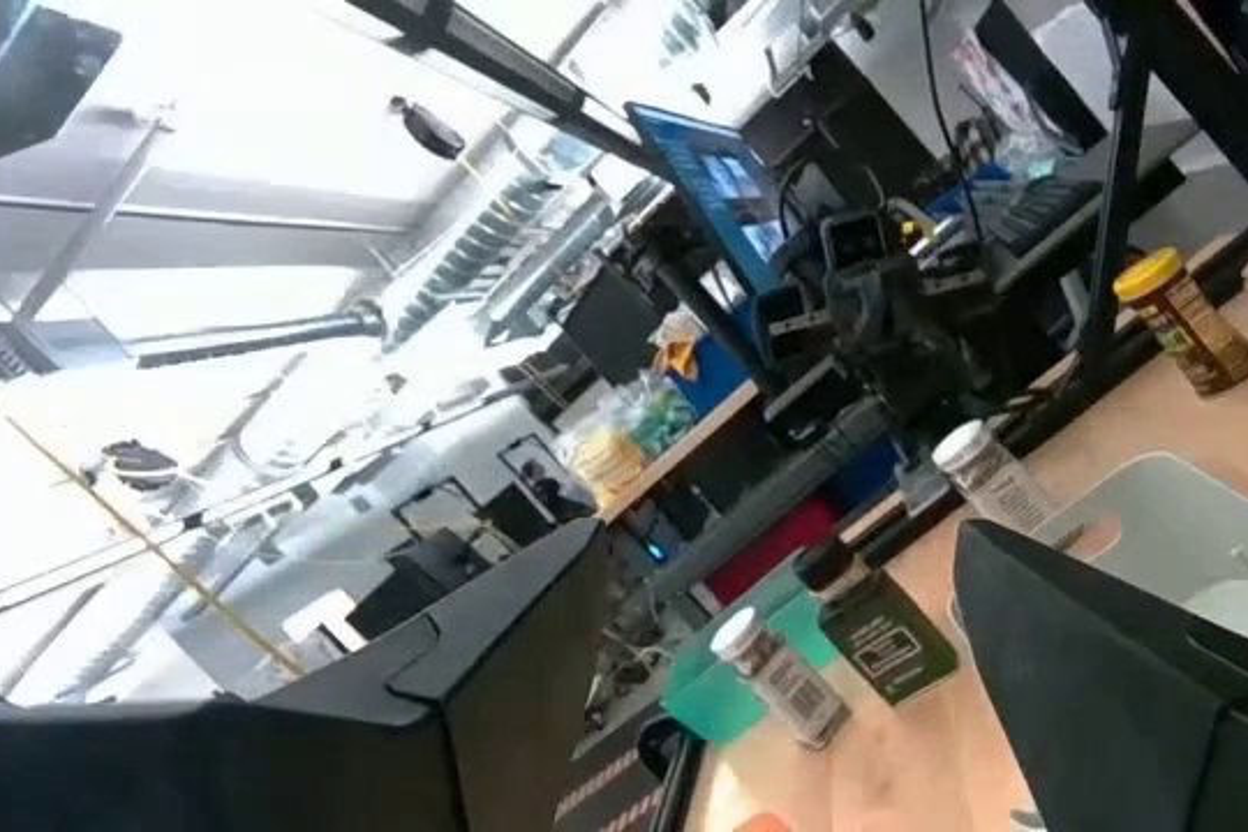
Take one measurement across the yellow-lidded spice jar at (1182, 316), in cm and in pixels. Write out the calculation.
Physical size ≈ 11.1 cm
Endpoints: (1138, 263), (1237, 382)
Size in the image = √((1237 − 1138)² + (382 − 263)²) = 155 px
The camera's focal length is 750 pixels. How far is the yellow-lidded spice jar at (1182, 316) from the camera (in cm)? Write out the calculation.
Depth = focal length × physical size ÷ size in the image = 750 × 11.1 ÷ 155 = 53.7 cm
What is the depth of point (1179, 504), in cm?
37.5
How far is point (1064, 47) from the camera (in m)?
4.55
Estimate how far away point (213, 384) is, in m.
4.12
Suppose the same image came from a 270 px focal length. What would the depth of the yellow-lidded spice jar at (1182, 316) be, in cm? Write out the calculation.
Depth = focal length × physical size ÷ size in the image = 270 × 11.1 ÷ 155 = 19.3 cm
